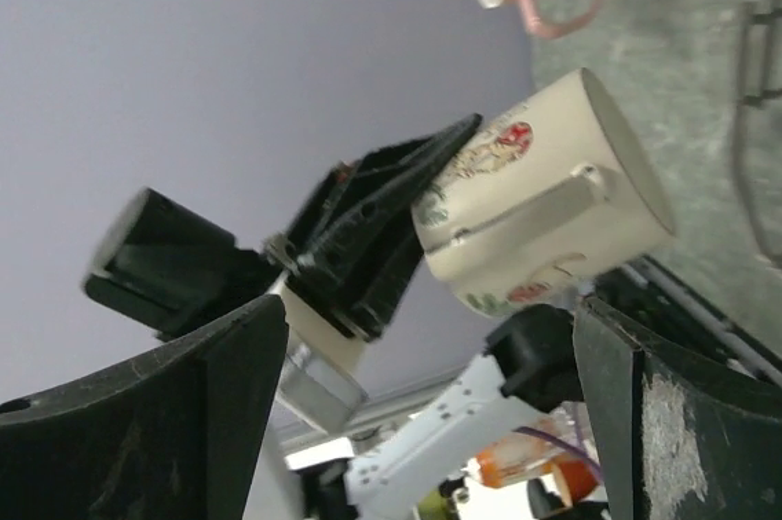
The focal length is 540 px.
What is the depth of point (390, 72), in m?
0.62
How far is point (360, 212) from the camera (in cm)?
27.8
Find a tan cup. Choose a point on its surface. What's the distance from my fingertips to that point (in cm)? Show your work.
Where the fingertips would meet: pixel (439, 300), depth ≈ 14.9 cm
Tan cup: pixel (552, 198), depth ≈ 24.2 cm
Ahead = object depth - fingertip depth = 24.2 - 14.9 = 9.3 cm
Right of the fingertips ≈ 4.9 cm
Down from the fingertips ≈ -3.5 cm
Straight-line distance = sqrt(ahead^2 + right^2 + down^2) = sqrt(9.3^2 + 4.9^2 + (-3.5)^2) = 11.1 cm
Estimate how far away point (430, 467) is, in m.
0.48
